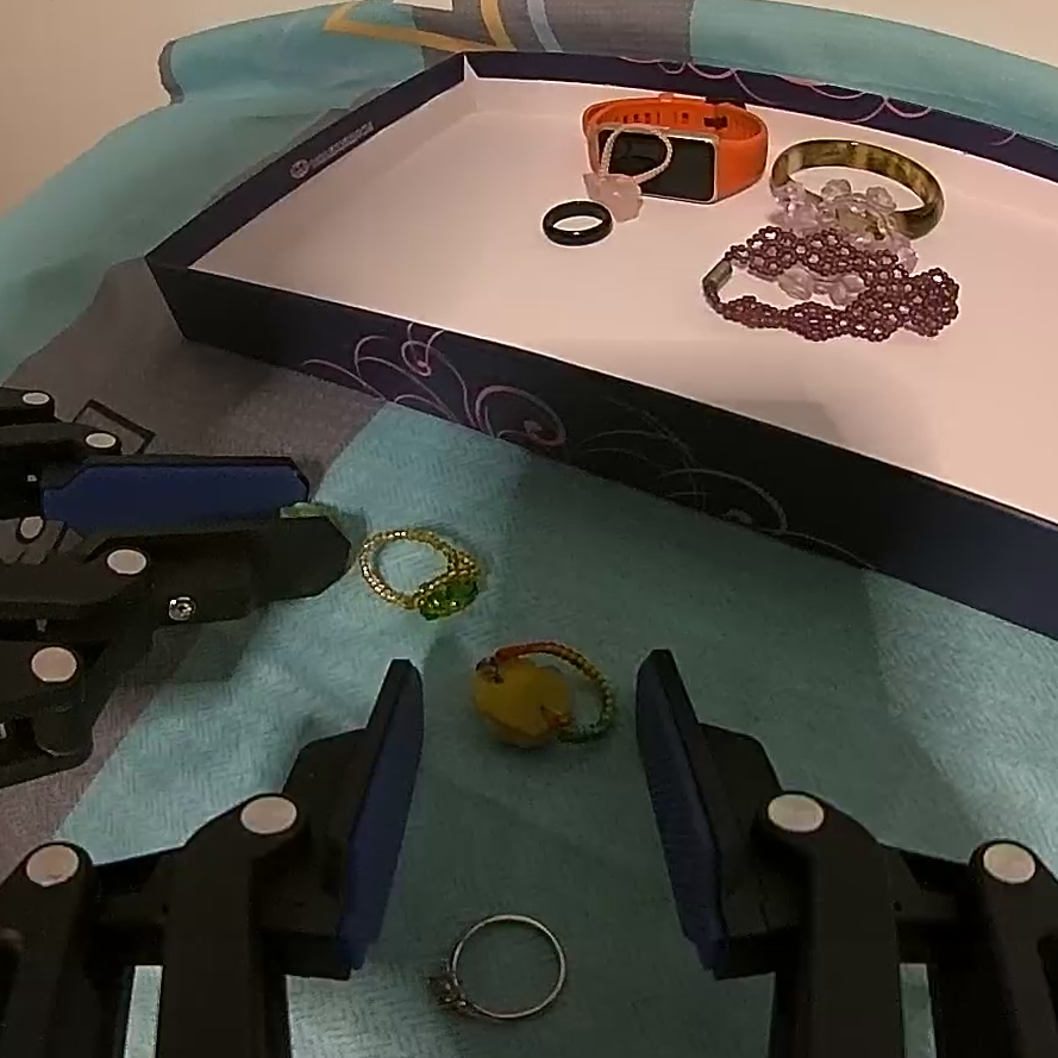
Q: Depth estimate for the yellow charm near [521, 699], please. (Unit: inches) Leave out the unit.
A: 4.8
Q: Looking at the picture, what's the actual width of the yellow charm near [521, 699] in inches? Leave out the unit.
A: 0.7
